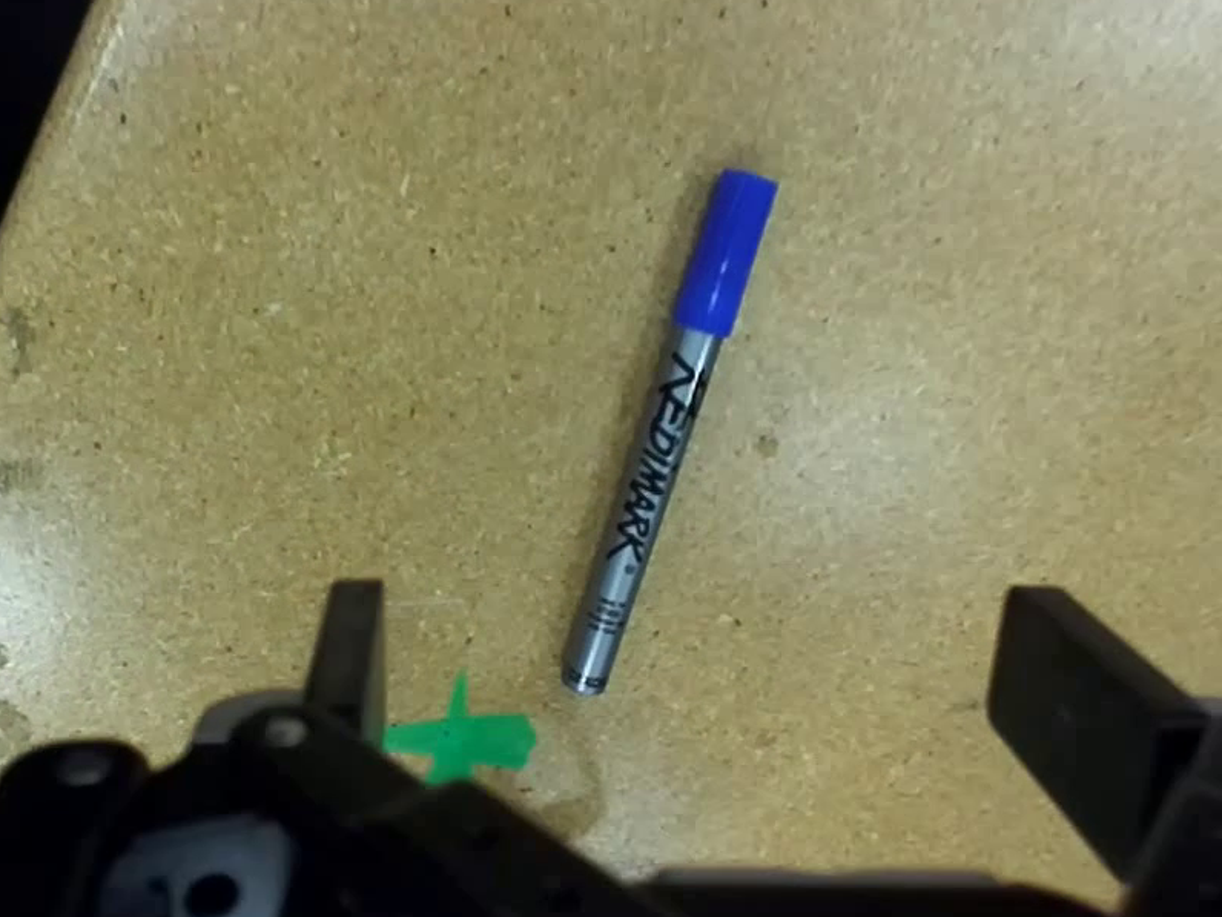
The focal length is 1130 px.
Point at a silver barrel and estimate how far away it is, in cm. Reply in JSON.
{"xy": [694, 346], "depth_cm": 33.6}
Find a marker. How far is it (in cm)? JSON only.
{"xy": [742, 195], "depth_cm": 32.6}
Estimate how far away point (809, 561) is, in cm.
38.2
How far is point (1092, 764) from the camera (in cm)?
13.5
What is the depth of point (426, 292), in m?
0.33
